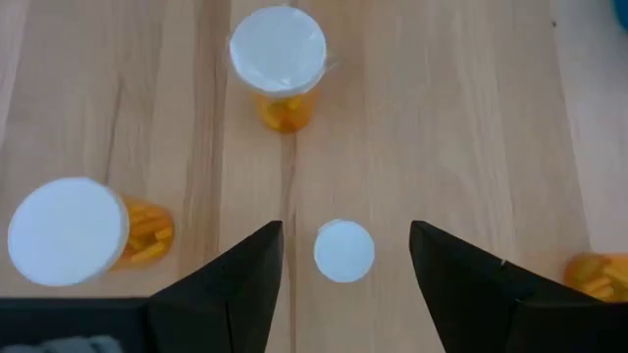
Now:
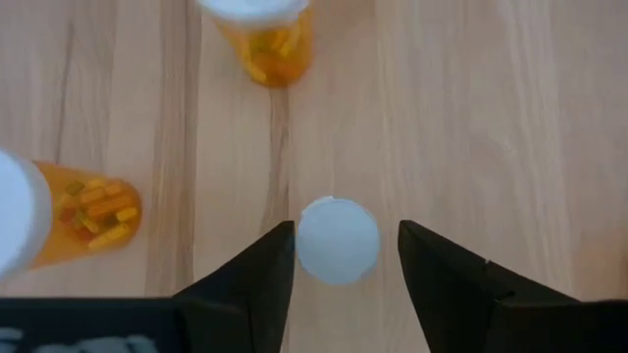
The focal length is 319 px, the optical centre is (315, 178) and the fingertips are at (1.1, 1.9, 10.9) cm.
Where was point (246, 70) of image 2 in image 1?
[263, 119]
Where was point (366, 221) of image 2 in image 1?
[364, 236]
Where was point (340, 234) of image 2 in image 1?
[344, 244]
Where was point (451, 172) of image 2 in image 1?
[425, 199]
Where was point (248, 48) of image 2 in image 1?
[266, 103]
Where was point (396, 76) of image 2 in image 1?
[381, 126]
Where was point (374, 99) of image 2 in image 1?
[363, 143]
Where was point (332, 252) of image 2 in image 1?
[339, 257]
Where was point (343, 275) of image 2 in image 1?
[348, 275]
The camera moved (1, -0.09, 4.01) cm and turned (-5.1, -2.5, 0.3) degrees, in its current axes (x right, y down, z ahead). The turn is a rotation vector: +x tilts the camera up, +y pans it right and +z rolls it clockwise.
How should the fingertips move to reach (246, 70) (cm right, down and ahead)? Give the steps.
Match in image 1: (263, 119)
Lens distortion: small
Without the rotation = (263, 119) rotated by (5.1, 2.5, -0.3) degrees = (276, 90)
Disparity in x = 276 - 246 = 30 px
Pixels from centre = 276 - 315 = -39 px
Depth = (focal length × move right - pixels from centre × move ahead) / disparity = (319 × 1 - (-39) × 4.01) / 30 = (319 - (-156.39)) / 30 = 475.39 / 30 = 15.8 cm
Right of the camera = (x - centre x) × depth / focal length = (246 - 315) × 15.8 / 319 = -3.4 cm
Down from the camera = (y - centre y) × depth / focal length = (70 - 178) × 15.8 / 319 = -5.3 cm
Offset = (right, down, depth) - fingertips = (-3.4, -5.3, 15.8) - (1.1, 1.9, 10.9) = (-4.5, -7.2, 4.9) cm
If I closed now, would that point be between the fingertips? no
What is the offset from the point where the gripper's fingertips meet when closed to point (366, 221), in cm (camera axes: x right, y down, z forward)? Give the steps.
Match in image 1: (364, 236)
Lens distortion: small
Without the rotation = (364, 236) rotated by (5.1, 2.5, -0.3) degrees = (378, 207)
Disparity in y = 207 - 221 = -14 px
Pixels from centre = 207 - 178 = 29 px
Depth = (focal length × move down - pixels from centre × move ahead) / disparity = (319 × (-0.09) - 29 × 4.01) / (-14) = (-28.71 - 116.29) / (-14) = -145 / (-14) = 10.4 cm
Right of the camera = (x - centre x) × depth / focal length = (366 - 315) × 10.4 / 319 = 1.7 cm
Down from the camera = (y - centre y) × depth / focal length = (221 - 178) × 10.4 / 319 = 1.4 cm
Offset = (right, down, depth) - fingertips = (1.7, 1.4, 10.4) - (1.1, 1.9, 10.9) = (0.6, -0.5, -0.5) cm
If I closed now, would that point be between the fingertips? yes
